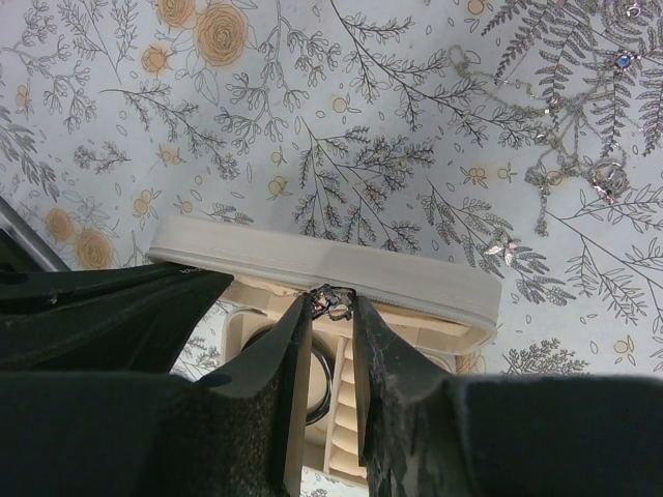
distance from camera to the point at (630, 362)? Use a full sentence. The point at (630, 362) appears at a camera distance of 23.6 centimetres.
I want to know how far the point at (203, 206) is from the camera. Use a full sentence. The scene depth at the point at (203, 206) is 29.7 centimetres.
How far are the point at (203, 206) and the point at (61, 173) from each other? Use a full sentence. The distance separating the point at (203, 206) and the point at (61, 173) is roughly 13.5 centimetres.
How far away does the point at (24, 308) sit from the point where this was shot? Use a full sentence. In this image, the depth of the point at (24, 308) is roughly 13.5 centimetres.
